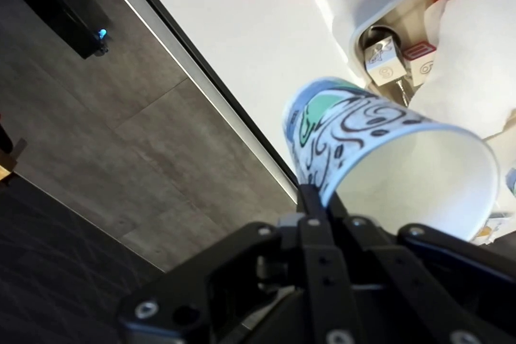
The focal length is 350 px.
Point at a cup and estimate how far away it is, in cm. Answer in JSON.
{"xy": [407, 166], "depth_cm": 21.2}
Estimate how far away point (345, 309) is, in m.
0.08
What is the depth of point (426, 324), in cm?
7.3
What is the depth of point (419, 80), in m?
0.40
